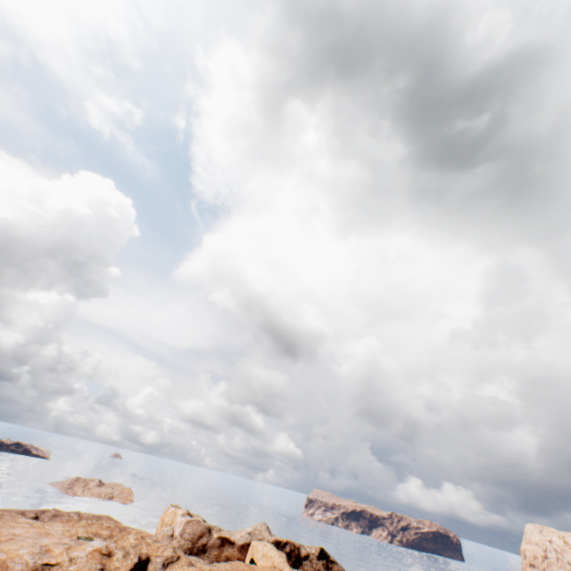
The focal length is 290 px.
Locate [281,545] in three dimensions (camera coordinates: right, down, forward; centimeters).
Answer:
(-87, 5616, 6166)

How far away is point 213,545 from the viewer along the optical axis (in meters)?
54.8

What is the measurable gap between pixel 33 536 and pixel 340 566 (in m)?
64.7

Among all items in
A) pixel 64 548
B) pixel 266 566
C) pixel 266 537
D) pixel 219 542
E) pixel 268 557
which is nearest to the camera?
pixel 64 548

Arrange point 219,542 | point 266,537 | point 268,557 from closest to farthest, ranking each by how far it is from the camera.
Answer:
1. point 268,557
2. point 219,542
3. point 266,537

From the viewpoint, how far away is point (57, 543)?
1276 inches

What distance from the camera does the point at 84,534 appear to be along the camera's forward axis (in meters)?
45.6

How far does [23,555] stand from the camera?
27359mm

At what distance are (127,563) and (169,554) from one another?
7.06m

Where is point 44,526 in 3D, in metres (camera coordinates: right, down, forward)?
(-31.22, 31.22, 36.94)

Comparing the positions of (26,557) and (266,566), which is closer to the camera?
(26,557)

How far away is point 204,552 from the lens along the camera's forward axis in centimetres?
5347

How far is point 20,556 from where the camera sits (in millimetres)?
27094

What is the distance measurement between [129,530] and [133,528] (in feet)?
5.13

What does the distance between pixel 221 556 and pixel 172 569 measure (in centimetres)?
2575

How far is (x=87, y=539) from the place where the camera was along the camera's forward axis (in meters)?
44.3

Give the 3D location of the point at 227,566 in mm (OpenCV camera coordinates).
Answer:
(-9038, 43535, 44156)

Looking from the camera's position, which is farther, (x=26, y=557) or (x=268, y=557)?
(x=268, y=557)

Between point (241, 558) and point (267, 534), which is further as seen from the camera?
point (267, 534)

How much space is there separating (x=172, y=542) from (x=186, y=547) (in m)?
2.88

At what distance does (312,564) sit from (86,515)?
156 feet

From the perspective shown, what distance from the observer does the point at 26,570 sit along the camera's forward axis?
85.1 feet

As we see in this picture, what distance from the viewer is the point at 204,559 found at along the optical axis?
5278 cm
